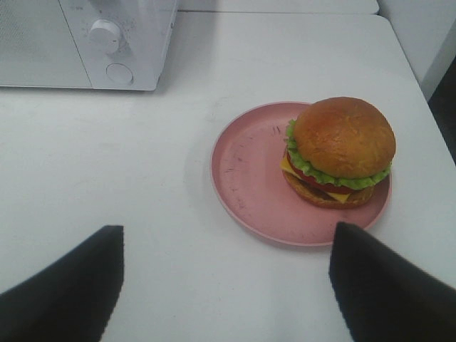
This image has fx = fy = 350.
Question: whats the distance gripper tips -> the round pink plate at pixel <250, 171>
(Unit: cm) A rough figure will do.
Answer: 33 centimeters

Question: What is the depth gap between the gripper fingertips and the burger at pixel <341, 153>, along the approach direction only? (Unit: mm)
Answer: 230 millimeters

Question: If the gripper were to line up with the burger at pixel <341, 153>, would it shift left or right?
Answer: Right

